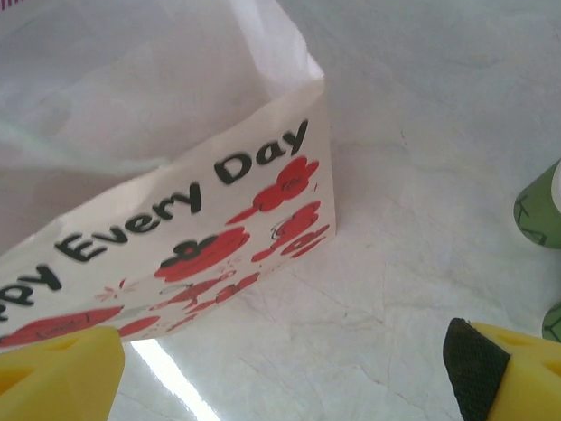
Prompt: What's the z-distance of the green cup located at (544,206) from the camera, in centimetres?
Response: 27.8

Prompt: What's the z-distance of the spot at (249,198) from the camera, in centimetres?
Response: 17.0

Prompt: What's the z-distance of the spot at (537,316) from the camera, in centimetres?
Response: 32.6

